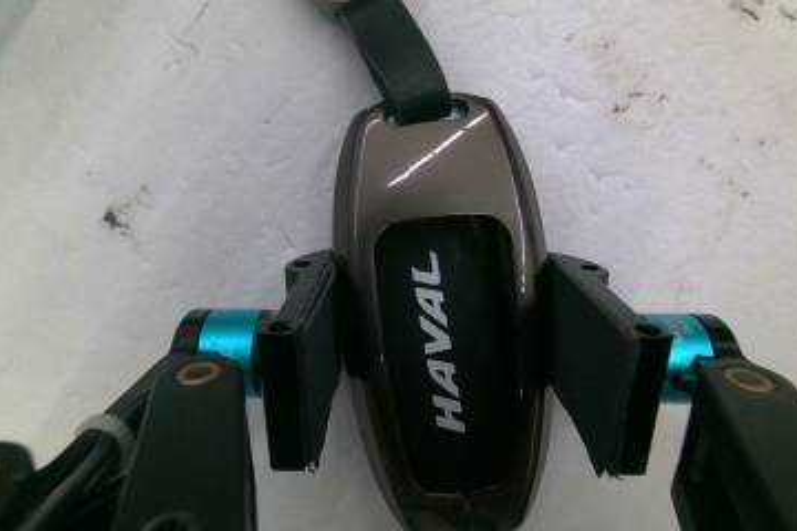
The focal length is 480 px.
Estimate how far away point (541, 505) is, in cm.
11.2
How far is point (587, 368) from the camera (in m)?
0.073
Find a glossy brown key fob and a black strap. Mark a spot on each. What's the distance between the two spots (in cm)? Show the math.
Glossy brown key fob: pixel (439, 321), depth ≈ 8.2 cm
Black strap: pixel (401, 54), depth ≈ 8.5 cm
Offset in the image plane ≈ 4.8 cm
Depth offset = 8.5 − 8.2 = 0.3 cm
Distance = √(offset in the image plane² + depth offset²) = √(4.8² + 0.3²) = 4.8 cm
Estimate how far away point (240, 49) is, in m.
0.104
